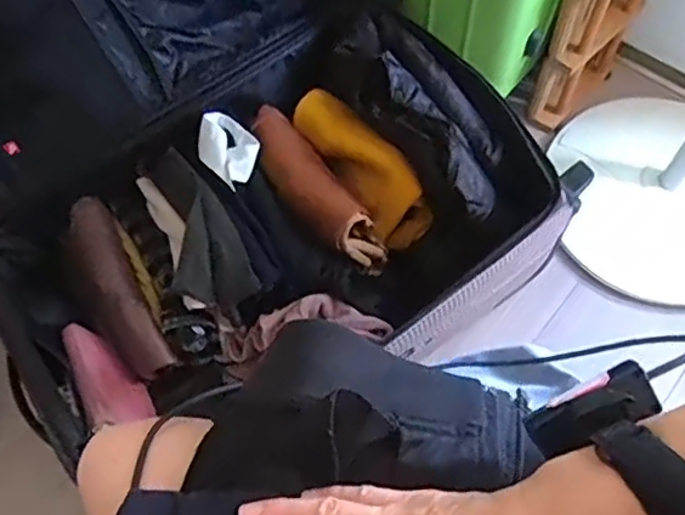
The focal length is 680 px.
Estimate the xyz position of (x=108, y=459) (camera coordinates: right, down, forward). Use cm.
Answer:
(-16.5, 14.3, 48.3)

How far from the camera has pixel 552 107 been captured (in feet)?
3.66

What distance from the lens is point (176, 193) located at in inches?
37.54

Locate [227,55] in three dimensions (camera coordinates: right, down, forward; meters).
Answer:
(-0.163, -0.288, 0.974)

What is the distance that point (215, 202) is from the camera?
0.91 meters

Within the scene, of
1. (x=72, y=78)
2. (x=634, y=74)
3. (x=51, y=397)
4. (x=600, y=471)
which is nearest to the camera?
(x=600, y=471)

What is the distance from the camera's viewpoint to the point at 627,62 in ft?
3.98

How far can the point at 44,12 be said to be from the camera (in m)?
0.86

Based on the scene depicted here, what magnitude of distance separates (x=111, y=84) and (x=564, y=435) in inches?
30.93

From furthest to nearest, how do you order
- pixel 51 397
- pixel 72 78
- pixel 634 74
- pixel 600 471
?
pixel 634 74 → pixel 72 78 → pixel 51 397 → pixel 600 471

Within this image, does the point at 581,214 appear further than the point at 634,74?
No

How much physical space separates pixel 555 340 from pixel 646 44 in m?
0.54

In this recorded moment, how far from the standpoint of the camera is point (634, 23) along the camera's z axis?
1.15 m

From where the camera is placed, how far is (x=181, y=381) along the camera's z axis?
3.592 ft

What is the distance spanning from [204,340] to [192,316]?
0.04m

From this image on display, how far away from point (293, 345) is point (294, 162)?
55.6 cm

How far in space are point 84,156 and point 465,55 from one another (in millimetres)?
573

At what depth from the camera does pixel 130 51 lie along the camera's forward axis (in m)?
0.93

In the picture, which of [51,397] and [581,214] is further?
[581,214]

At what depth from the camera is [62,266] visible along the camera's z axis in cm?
98.2

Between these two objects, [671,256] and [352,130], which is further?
[671,256]

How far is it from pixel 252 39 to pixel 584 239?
59.1 cm

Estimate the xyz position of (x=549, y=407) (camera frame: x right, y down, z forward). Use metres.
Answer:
(0.114, 0.083, 0.378)
